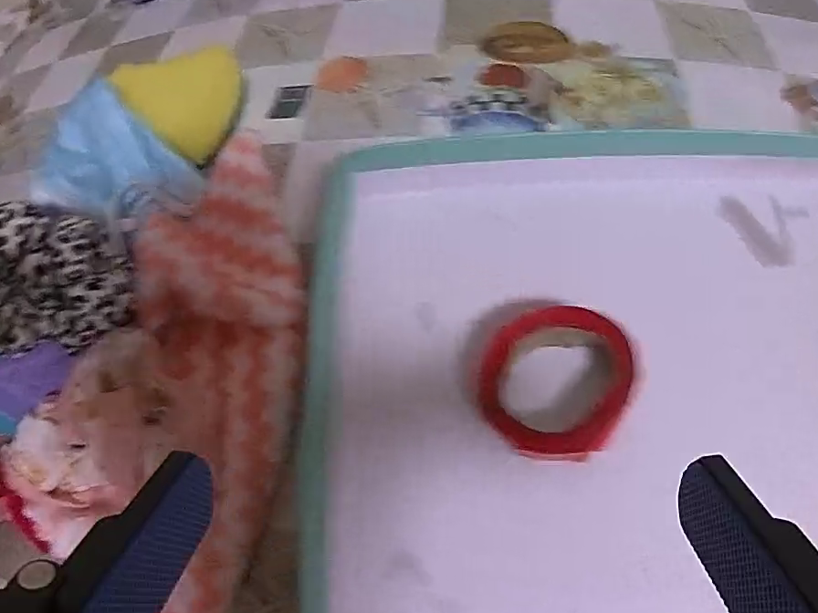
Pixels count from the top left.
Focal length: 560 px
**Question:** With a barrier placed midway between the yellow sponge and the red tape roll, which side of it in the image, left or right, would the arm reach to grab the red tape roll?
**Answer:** Right.

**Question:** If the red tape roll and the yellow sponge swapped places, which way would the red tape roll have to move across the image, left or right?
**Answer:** Left.

